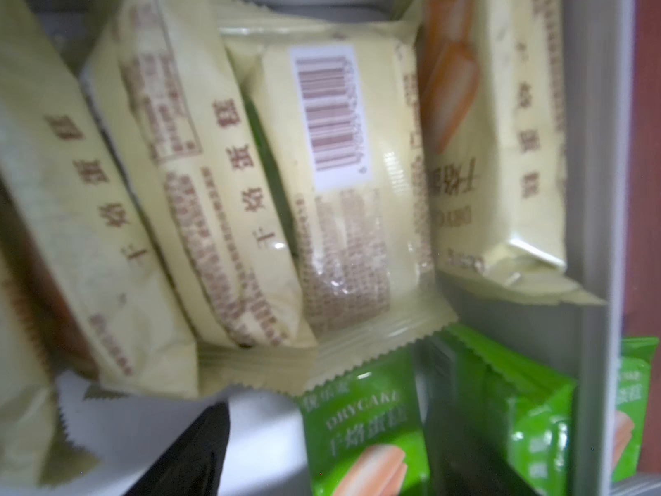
left-right and up-down from the gripper's centerline to the white storage box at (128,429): 0.068 m left and 0.003 m down
sensor-to-white storage box distance: 0.093 m
